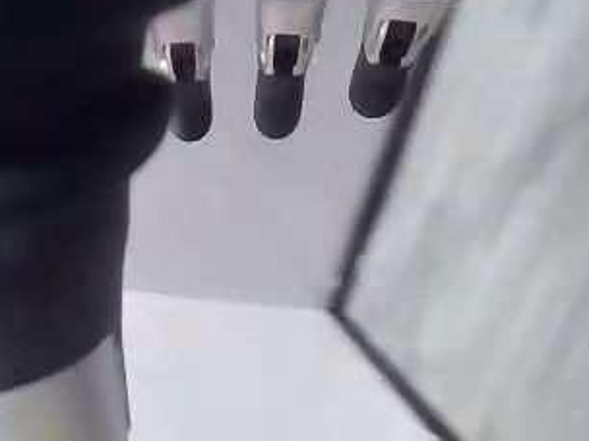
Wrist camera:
How far from the camera would you say pixel <194, 352> is?
Options: 103.3 cm | 201.2 cm

103.3 cm

What's the spatial distance between pixel <221, 418> and pixel <105, 372>?
Options: 84.4 cm | 173.6 cm

84.4 cm

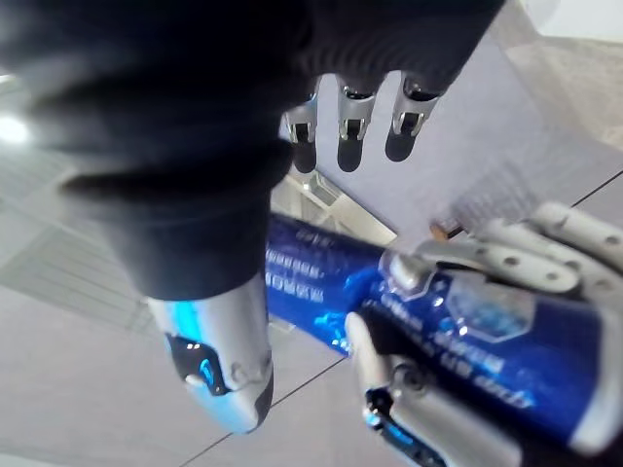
How far from the camera would you say pixel <592, 244> is?
Options: 18.6 cm | 11.6 cm

11.6 cm

What's the spatial distance between pixel <490, 347> and pixel <203, 327>?
Options: 8.5 cm | 2.2 cm | 16.6 cm | 4.4 cm

8.5 cm

